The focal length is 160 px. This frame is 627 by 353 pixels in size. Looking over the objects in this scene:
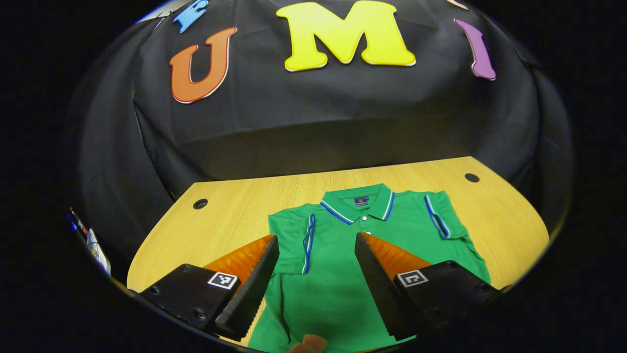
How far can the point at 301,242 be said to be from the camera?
12.24 inches

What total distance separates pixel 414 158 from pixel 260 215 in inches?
23.16

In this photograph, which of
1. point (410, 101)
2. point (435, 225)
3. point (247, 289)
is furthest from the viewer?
point (410, 101)

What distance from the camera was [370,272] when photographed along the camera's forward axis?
0.302ft

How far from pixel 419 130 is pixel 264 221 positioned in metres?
0.604

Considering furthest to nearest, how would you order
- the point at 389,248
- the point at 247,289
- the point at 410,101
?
the point at 410,101
the point at 389,248
the point at 247,289

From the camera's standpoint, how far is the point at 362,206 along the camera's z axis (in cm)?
39.6

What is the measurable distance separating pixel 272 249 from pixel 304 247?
7.96 inches

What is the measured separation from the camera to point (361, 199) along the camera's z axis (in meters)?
0.421

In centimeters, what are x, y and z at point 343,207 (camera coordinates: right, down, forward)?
(8.2, 8.7, 39.2)

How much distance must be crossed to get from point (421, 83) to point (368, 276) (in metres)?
0.611

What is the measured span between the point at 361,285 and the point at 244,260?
0.232m

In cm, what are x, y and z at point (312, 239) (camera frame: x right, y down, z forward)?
(0.1, 15.1, 31.8)

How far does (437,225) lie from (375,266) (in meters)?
0.326

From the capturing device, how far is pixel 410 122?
43.1 cm

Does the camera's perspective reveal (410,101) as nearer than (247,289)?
No

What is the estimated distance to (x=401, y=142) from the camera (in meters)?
0.487

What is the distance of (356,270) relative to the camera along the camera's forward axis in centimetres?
23.7

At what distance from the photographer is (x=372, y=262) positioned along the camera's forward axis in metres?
0.094

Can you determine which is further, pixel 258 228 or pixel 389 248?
pixel 258 228

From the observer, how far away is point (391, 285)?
61mm

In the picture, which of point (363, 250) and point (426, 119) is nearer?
point (363, 250)

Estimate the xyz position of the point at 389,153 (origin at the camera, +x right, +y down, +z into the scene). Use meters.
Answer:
(0.282, -0.101, 0.518)
